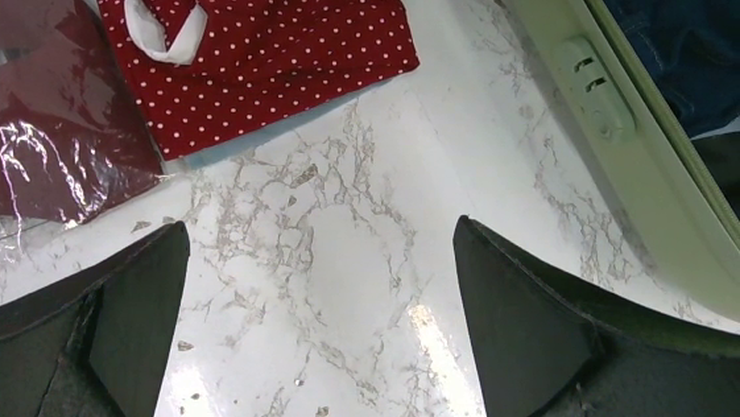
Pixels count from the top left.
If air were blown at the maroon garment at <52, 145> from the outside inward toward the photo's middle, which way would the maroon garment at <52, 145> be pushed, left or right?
Right
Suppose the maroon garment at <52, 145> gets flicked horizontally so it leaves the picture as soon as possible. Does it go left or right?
Left
